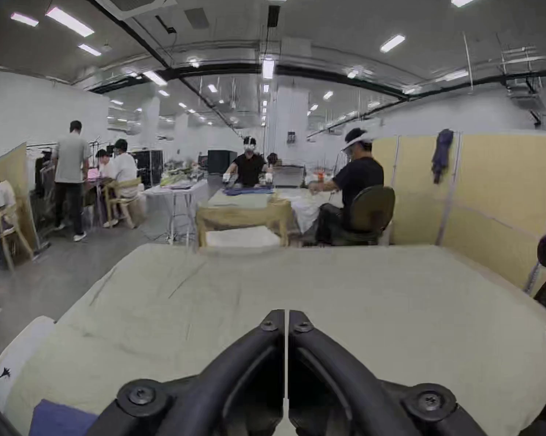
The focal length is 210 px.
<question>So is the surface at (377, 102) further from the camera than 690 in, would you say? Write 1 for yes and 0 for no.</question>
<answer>0</answer>
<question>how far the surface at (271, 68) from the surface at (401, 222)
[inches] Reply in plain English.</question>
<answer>A straight line from the surface at (271, 68) to the surface at (401, 222) would be 188.8 in long.</answer>
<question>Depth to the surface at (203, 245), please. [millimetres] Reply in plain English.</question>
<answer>The surface at (203, 245) lies at roughly 1129 mm from the camera.</answer>
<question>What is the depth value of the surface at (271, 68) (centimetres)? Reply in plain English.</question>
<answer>Seen from the camera, the surface at (271, 68) lies at a depth of 445.9 cm.</answer>
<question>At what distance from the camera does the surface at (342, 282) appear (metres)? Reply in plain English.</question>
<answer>Seen from the camera, the surface at (342, 282) lies at a depth of 0.776 m.</answer>
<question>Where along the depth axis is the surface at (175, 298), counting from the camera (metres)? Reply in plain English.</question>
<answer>The depth of the surface at (175, 298) is 0.643 m.</answer>
